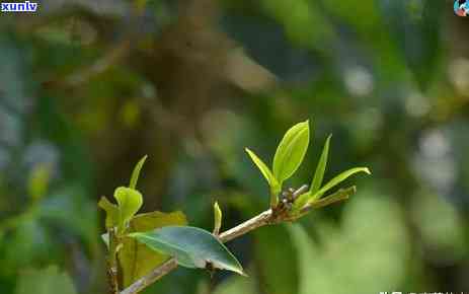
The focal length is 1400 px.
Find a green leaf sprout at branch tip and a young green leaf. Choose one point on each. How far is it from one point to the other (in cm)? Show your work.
Green leaf sprout at branch tip: pixel (291, 151), depth ≈ 67.2 cm
Young green leaf: pixel (190, 247), depth ≈ 63.6 cm
Gap across the image ≈ 6.4 cm
Depth gap = 67.2 - 63.6 = 3.6 cm
Straight-line distance = √(gap across the image² + depth gap²) = √(6.4² + 3.6²) = 7.3 cm
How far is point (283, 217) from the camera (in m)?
0.636
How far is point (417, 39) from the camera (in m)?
0.813
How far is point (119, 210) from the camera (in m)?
0.659
